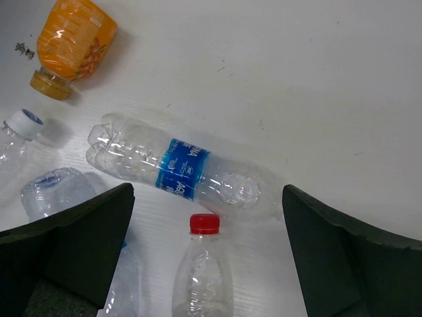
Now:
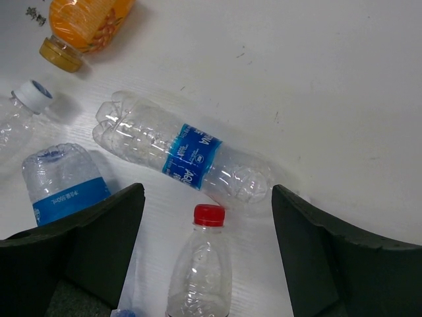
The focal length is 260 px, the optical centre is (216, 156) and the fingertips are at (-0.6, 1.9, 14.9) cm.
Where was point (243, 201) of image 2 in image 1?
[236, 207]
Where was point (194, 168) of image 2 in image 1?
[185, 179]
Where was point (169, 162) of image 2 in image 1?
[161, 176]
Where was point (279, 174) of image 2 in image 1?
[268, 177]
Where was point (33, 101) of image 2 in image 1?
[25, 128]
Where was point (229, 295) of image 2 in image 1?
[231, 301]
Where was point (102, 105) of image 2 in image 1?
[93, 128]
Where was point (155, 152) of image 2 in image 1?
[147, 168]
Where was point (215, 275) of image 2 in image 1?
[216, 282]
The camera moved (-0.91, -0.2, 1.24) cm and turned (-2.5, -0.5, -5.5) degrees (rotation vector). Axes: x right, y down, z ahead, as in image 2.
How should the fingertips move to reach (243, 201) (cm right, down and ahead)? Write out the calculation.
In image 1: (236, 207)
Lens distortion: small
Without the rotation = (236, 207) rotated by (2.5, 0.5, 5.5) degrees = (234, 197)
Shift in x = 234 - 243 = -9 px, too small to triangulate
Estimated depth ≈ 27.0 cm
Right of the camera = (x - centre x) * depth / focal length = (243 - 216) * 27.0 / 260 = 2.8 cm
Down from the camera = (y - centre y) * depth / focal length = (201 - 156) * 27.0 / 260 = 4.7 cm
Offset = (right, down, depth) - fingertips = (2.8, 4.7, 27.0) - (-0.6, 1.9, 14.9) = (3.4, 2.8, 12.1) cm
Is that point where the fingertips would close? no
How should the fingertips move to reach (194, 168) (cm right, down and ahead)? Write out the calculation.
In image 1: (185, 179)
Lens distortion: small
Without the rotation = (185, 179) rotated by (2.5, 0.5, 5.5) degrees = (186, 165)
Shift in x = 186 - 194 = -8 px, too small to triangulate
Estimated depth ≈ 24.3 cm
Right of the camera = (x - centre x) * depth / focal length = (194 - 216) * 24.3 / 260 = -2.1 cm
Down from the camera = (y - centre y) * depth / focal length = (168 - 156) * 24.3 / 260 = 1.1 cm
Offset = (right, down, depth) - fingertips = (-2.1, 1.1, 24.3) - (-0.6, 1.9, 14.9) = (-1.5, -0.8, 9.4) cm
Is that point where the fingertips would close? no
